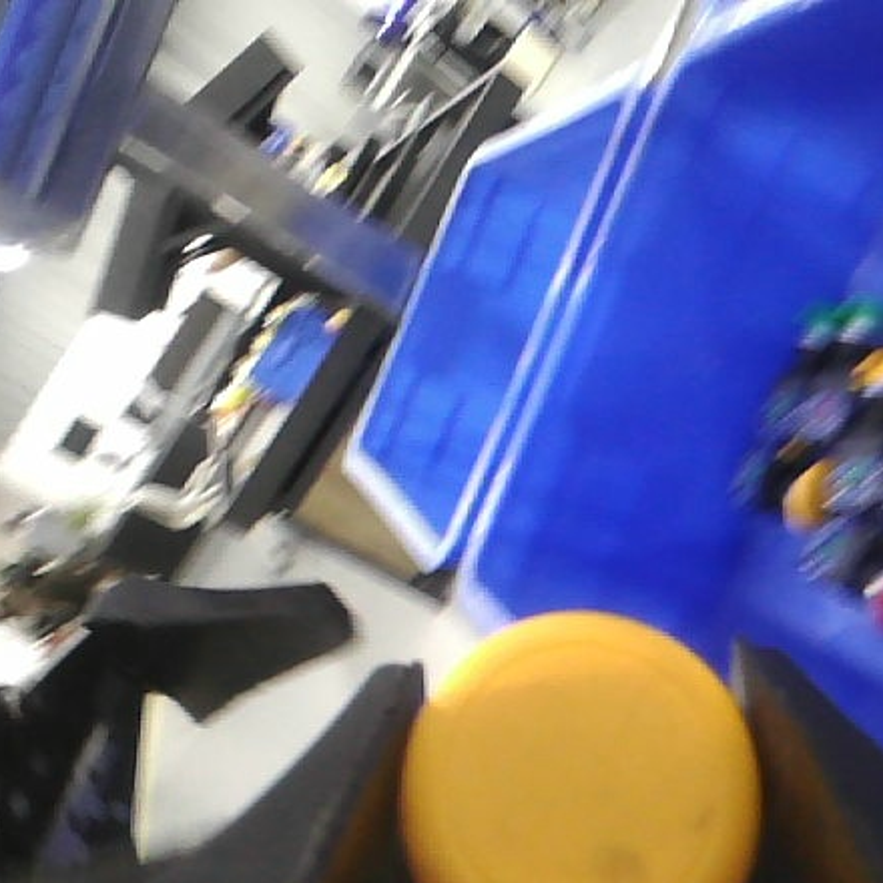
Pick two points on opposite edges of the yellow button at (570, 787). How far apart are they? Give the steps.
Actual size ≈ 3.6 cm
Edge pixels: (404, 787), (757, 787)
Size in the image = 757 − 404 = 353 px
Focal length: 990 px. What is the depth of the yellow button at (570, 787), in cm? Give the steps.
Depth = focal length × actual size / size in the image = 990 × 3.6 / 353 = 10.1 cm
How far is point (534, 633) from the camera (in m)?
0.109
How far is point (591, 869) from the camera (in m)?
0.095
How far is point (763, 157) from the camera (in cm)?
56.7
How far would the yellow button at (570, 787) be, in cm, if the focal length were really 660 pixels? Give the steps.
Depth = focal length × actual size / size in the image = 660 × 3.6 / 353 = 6.7 cm
